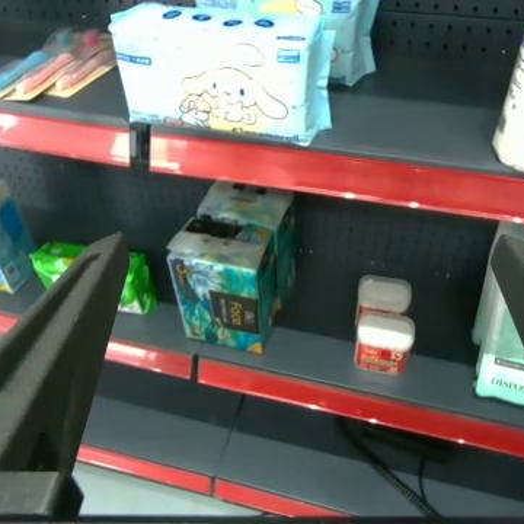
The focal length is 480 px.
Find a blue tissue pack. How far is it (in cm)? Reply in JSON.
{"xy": [224, 70], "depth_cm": 43.6}
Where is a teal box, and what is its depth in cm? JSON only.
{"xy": [221, 259], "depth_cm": 65.5}
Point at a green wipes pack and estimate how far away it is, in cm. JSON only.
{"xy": [53, 259], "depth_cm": 77.3}
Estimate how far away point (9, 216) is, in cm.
80.5
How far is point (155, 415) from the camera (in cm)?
105.3
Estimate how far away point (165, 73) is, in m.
0.455
